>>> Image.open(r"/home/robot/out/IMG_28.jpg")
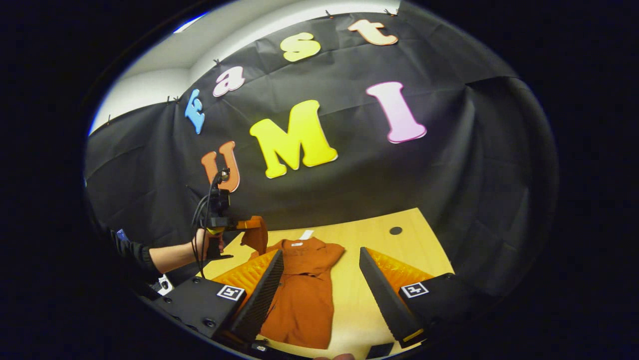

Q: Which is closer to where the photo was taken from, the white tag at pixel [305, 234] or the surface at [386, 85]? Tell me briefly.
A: Closer: the surface at [386, 85]
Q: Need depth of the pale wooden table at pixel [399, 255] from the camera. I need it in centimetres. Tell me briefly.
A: Looks like 45.7 centimetres.
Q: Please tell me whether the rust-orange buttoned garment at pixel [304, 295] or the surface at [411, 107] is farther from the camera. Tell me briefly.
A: Looks like the surface at [411, 107].
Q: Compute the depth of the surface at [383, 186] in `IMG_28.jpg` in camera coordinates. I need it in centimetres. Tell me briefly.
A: Around 67.1 centimetres.
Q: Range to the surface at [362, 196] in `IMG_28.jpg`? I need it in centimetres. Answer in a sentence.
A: I'd estimate 71.0 centimetres.
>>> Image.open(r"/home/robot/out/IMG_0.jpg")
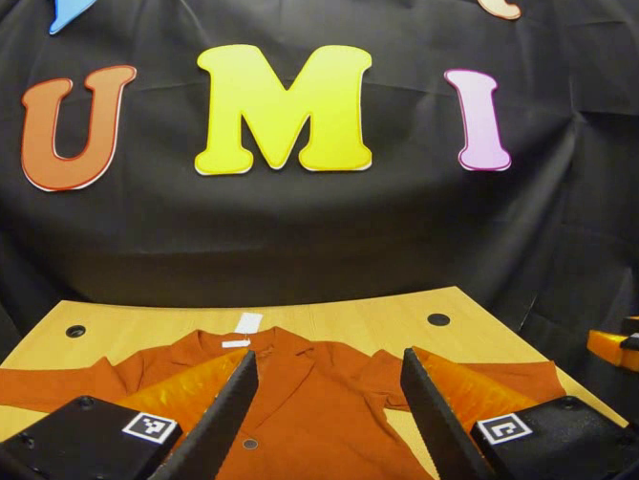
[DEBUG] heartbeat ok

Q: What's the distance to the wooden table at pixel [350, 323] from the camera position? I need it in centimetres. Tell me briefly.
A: Close to 62.7 centimetres.
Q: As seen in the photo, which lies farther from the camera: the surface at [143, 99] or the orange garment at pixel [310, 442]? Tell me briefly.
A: Looks like the surface at [143, 99].
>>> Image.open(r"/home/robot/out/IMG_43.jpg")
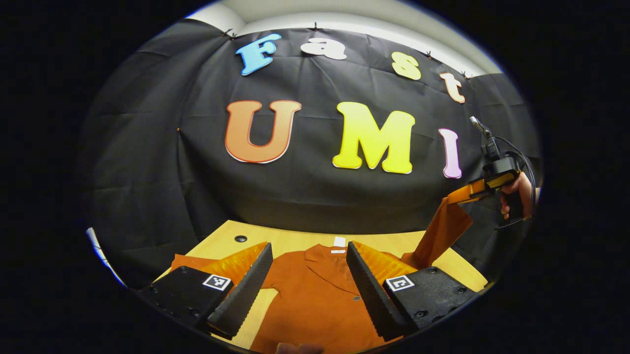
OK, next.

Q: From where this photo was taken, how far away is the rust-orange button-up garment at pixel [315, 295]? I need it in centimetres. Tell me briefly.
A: Somewhere near 29.1 centimetres.
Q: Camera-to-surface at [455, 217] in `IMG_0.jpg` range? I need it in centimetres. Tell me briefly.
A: 65.6 centimetres from the camera.
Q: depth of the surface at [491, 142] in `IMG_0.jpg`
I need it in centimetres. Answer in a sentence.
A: That's 58.8 centimetres.
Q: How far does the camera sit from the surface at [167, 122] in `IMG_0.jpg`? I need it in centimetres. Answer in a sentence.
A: The surface at [167, 122] in `IMG_0.jpg` sits about 48.7 centimetres away.
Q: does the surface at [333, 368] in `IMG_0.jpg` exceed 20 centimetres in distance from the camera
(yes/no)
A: Yes
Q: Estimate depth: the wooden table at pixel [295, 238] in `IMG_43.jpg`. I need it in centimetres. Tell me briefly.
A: 59.3 centimetres from the camera.
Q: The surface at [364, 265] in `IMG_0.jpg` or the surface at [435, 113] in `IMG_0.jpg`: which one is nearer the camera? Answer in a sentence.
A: The surface at [435, 113] in `IMG_0.jpg` is the nearer one.
